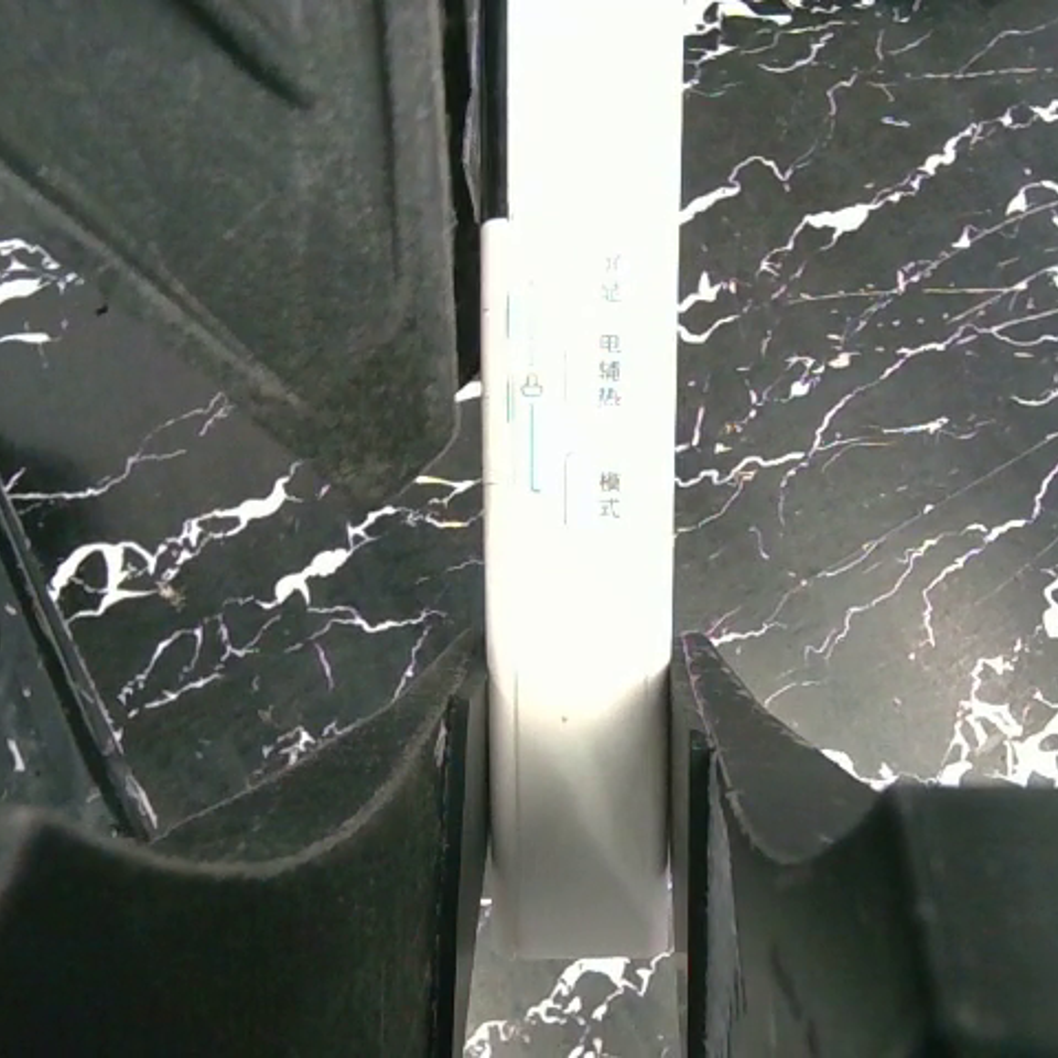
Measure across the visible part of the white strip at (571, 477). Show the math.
Real size ≈ 2.4 cm
Endpoints: (485, 476), (672, 479)
Apparent size = √((672 - 485)² + (479 - 476)²) = 187 px
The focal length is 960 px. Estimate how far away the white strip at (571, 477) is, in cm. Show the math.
Distance = focal length · real size / apparent size = 960 · 2.4 / 187 = 12.3 cm
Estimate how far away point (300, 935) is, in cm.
6.4
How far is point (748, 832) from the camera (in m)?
0.074
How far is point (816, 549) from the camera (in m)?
0.362
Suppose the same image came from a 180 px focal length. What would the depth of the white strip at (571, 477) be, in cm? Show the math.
Distance = focal length · real size / apparent size = 180 · 2.4 / 187 = 2.3 cm
